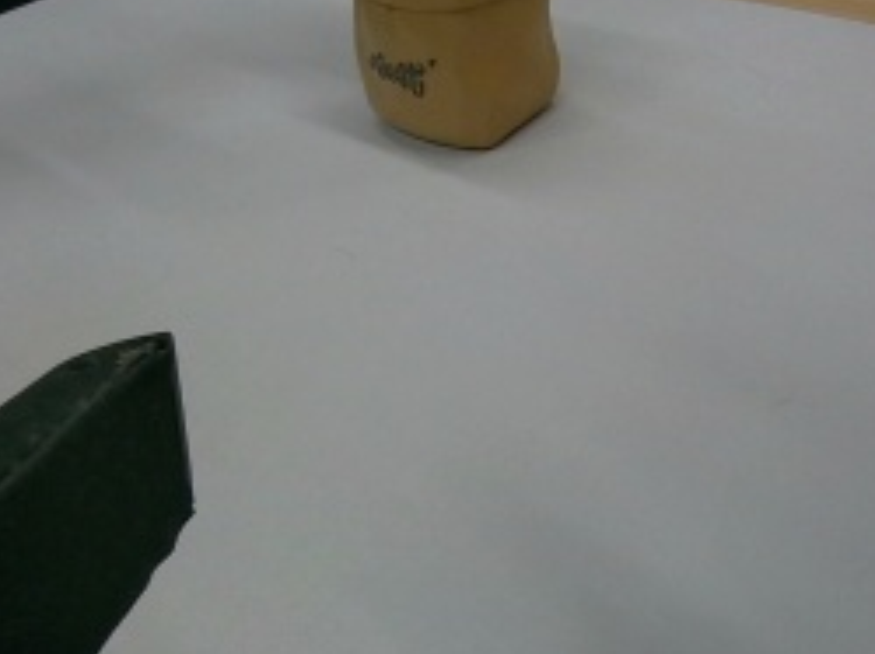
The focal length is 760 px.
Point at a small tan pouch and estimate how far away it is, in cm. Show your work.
Location: (456, 26)
Opposite edges: (356, 34), (548, 14)
Size in the image = √((548 − 356)² + (34 − 14)²) = 193 px
Actual size ≈ 7.5 cm
Distance from the camera = focal length × actual size / size in the image = 760 × 7.5 / 193 = 29.5 cm
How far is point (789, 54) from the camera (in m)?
0.332
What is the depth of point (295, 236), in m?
0.280
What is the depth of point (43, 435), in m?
0.066
